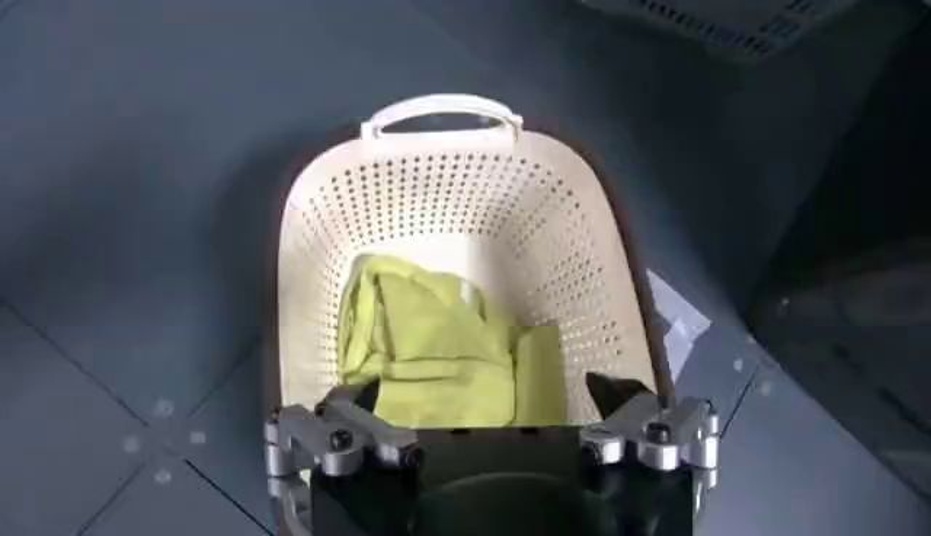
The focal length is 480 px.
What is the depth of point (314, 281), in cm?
48.3
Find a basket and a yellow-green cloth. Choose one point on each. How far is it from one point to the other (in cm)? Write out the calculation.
Basket: at (480, 201), depth ≈ 55.3 cm
Yellow-green cloth: at (467, 369), depth ≈ 54.3 cm
Difference across the image ≈ 19.1 cm
Depth difference = 55.3 - 54.3 = 1.0 cm
Straight-line distance = √(difference across the image² + depth difference²) = √(19.1² + 1.0²) = 19.1 cm
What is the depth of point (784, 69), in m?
0.802
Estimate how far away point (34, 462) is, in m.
0.506
